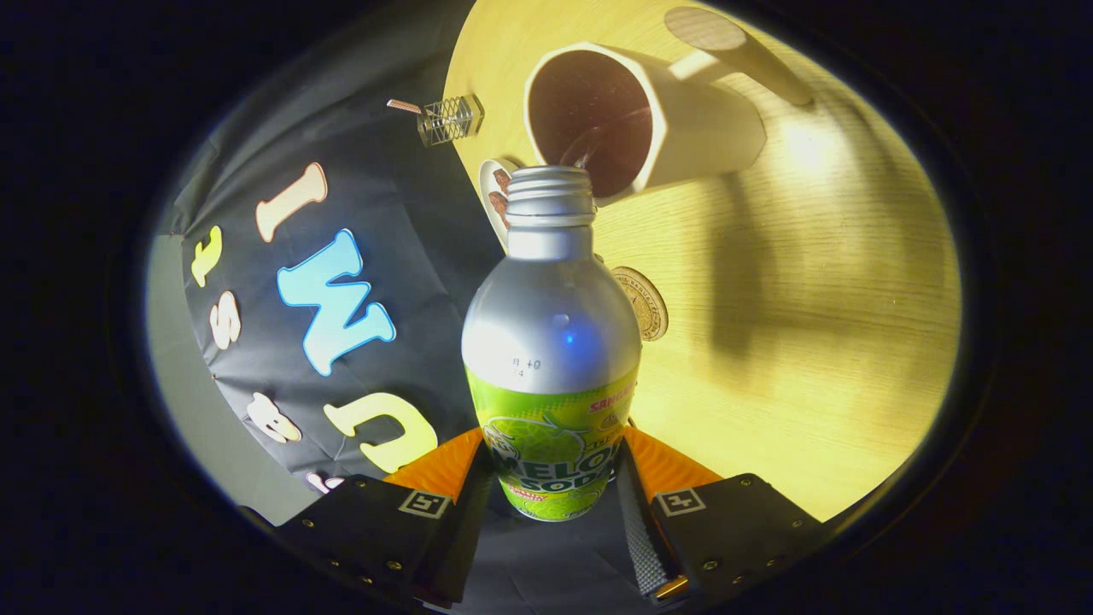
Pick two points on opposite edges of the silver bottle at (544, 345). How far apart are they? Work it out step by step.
Real size ≈ 5.8 cm
Edges: (464, 365), (637, 322)
Size in pixels = √((637 - 464)² + (365 - 322)²) = 178 px
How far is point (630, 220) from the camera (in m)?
0.25
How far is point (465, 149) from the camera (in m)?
0.50
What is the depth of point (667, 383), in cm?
35.6
